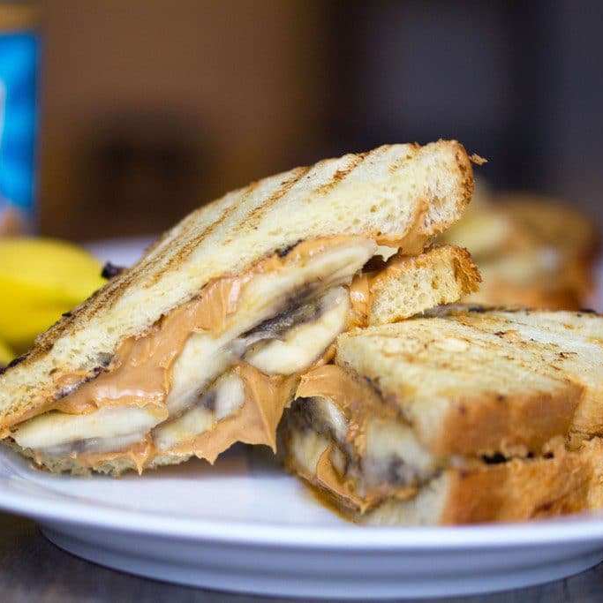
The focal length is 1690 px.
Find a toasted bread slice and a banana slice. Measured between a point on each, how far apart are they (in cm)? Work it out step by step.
Toasted bread slice: at (221, 257), depth ~ 37.8 cm
Banana slice: at (84, 425), depth ~ 37.6 cm
Difference in the image plane ~ 4.9 cm
Depth difference = 37.8 - 37.6 = 0.2 cm
Total distance = sqrt(difference in the image plane**2 + depth difference**2) = sqrt(4.9**2 + 0.2**2) = 4.9 cm
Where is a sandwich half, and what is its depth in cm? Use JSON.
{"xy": [220, 317], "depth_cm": 37.5}
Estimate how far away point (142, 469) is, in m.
0.379
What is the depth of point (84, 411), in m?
0.378
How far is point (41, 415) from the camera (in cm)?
38.1
